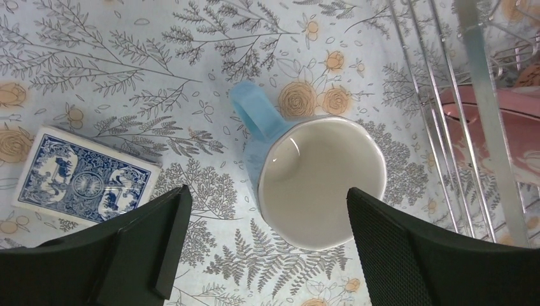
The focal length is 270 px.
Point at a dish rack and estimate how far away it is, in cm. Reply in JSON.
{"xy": [511, 58], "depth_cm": 32.7}
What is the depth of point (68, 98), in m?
0.218
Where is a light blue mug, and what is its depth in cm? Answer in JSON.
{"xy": [314, 156], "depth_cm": 23.9}
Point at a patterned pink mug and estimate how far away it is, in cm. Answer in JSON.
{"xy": [520, 98], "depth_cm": 20.4}
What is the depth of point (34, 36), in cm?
20.6
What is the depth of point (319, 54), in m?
0.265
